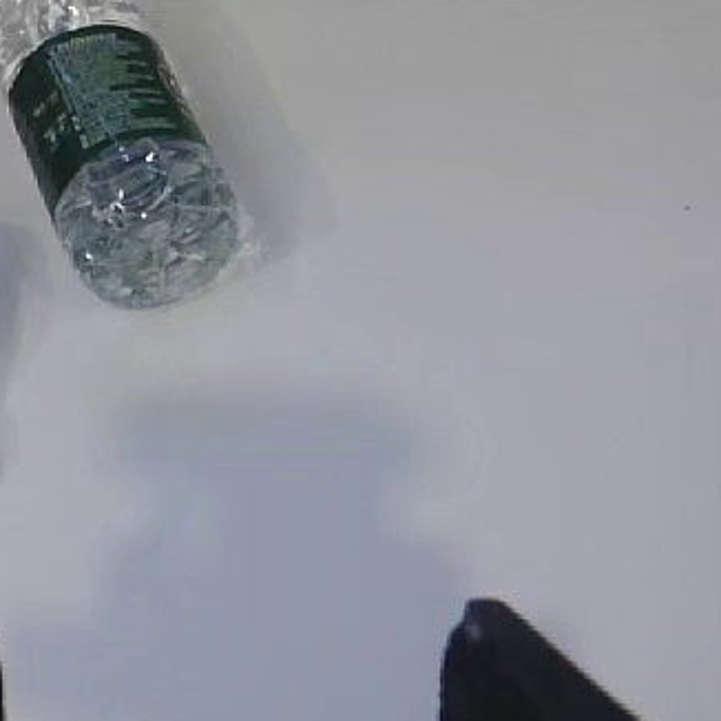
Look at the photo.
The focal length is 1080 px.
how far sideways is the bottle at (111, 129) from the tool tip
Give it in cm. Left by 2.7 centimeters.
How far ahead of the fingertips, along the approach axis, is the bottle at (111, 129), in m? Approx. 0.254 meters.
